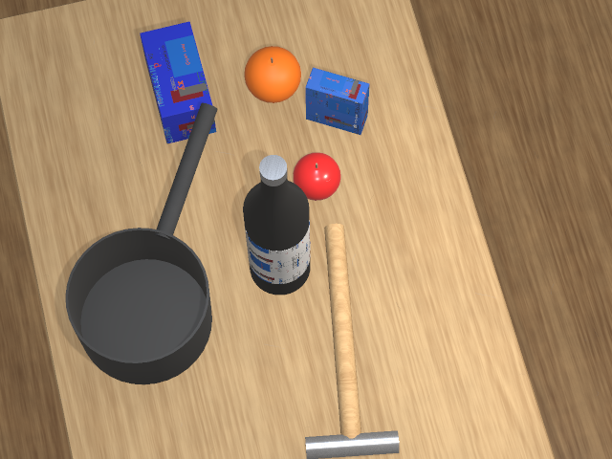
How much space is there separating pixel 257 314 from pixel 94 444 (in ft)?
0.83

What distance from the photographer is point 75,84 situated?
212.2 centimetres

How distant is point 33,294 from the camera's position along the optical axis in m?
2.89

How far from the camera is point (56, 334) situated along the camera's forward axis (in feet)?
6.54

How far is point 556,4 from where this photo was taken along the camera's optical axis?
10.192 ft

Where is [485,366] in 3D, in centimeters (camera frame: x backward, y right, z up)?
(-197.2, 21.8, -16.7)

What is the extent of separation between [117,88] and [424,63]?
15.91 inches

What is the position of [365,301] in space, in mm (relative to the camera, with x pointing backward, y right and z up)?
(-2005, 74, -89)

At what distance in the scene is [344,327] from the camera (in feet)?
6.45

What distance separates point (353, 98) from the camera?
2008mm

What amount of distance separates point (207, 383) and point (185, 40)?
0.44 meters

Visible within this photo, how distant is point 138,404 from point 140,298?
0.438 ft

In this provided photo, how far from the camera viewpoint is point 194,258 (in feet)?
6.35

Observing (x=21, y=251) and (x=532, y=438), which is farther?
(x=21, y=251)

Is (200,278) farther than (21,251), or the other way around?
(21,251)

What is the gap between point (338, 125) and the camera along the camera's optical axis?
6.843ft

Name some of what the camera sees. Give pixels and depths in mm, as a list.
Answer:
- box (337, 100): 2021 mm
- bottle (277, 229): 1826 mm

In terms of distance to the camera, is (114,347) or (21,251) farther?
(21,251)
